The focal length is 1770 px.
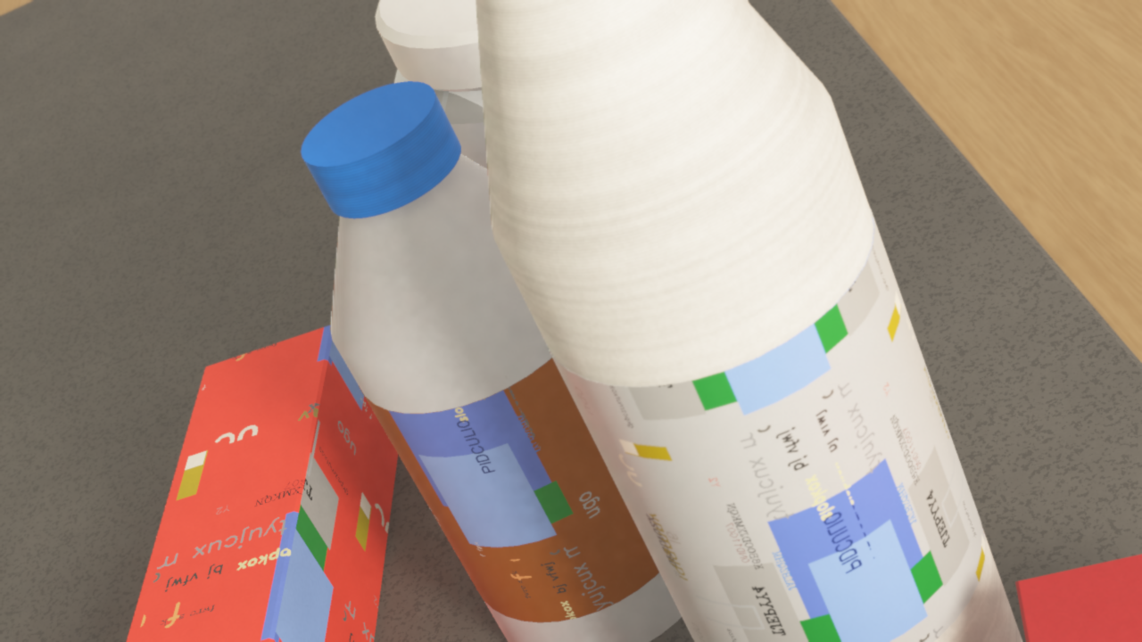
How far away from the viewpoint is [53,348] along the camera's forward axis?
0.644m

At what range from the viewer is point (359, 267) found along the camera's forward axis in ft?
1.192

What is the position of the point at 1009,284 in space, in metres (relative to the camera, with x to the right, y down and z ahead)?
(0.114, -0.009, 0.460)

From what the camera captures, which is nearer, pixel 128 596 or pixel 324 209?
pixel 128 596

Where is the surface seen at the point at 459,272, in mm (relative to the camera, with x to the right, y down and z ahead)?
(-23, -10, 358)

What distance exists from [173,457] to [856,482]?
12.07 inches

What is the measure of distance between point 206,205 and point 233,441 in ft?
0.822

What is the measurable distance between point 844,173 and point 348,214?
11.6cm

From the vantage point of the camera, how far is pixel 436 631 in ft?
1.439

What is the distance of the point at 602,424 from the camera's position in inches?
11.84

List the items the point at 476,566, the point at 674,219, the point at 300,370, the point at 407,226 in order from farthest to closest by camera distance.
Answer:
the point at 300,370 > the point at 476,566 > the point at 407,226 > the point at 674,219

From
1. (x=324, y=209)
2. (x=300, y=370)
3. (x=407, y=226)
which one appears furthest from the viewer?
(x=324, y=209)

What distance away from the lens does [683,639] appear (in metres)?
0.404

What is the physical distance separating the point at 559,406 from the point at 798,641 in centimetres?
8.1

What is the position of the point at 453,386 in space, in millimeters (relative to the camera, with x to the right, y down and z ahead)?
(-24, 13, 363)

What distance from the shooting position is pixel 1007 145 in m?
1.687

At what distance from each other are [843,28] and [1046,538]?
0.265 metres

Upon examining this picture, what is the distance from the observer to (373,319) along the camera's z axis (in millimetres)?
363

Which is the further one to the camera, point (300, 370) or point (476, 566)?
point (300, 370)

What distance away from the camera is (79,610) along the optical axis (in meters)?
0.505

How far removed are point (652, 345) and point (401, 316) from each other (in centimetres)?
9.4

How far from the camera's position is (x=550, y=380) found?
14.52 inches
